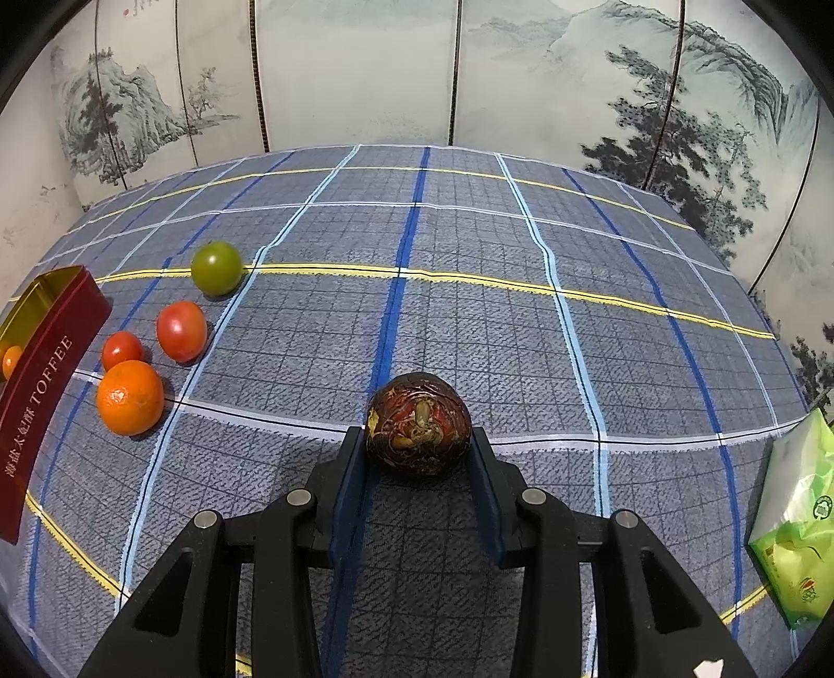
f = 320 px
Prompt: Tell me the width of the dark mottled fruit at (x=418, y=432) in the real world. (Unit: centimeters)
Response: Roughly 4 cm

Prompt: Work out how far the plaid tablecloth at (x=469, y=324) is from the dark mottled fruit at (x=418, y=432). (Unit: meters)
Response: Roughly 0.09 m

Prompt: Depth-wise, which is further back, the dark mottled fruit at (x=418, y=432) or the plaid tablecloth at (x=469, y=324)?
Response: The plaid tablecloth

